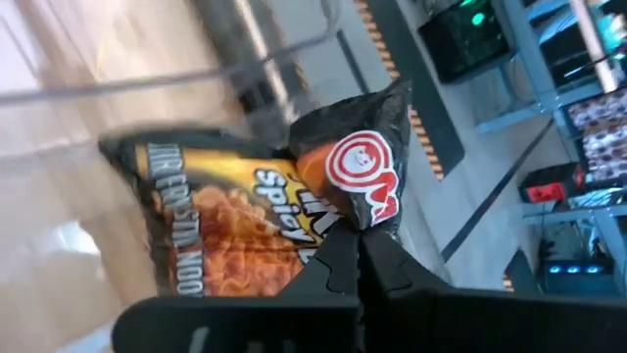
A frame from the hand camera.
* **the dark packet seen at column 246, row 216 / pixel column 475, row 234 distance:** 95.1 inches.
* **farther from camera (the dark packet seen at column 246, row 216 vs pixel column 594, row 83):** Pixel column 594, row 83.
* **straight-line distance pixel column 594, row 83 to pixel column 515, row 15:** 26.6 inches.
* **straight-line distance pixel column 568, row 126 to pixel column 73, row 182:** 226.1 inches.
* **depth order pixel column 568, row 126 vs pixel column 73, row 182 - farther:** Pixel column 568, row 126.
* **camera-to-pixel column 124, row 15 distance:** 7.6 inches.
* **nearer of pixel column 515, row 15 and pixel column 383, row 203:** Pixel column 383, row 203.
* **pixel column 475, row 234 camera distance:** 87.1 inches.
